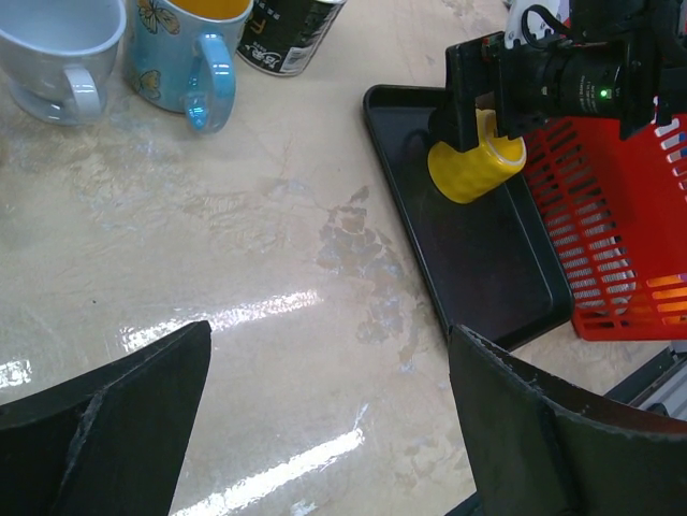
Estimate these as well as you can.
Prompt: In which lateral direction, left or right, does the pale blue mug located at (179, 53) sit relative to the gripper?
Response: Left.

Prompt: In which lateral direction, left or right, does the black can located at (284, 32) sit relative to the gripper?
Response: Left.

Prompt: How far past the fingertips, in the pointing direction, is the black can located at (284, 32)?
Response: 346 millimetres.

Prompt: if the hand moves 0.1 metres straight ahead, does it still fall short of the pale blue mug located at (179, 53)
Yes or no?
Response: Yes.

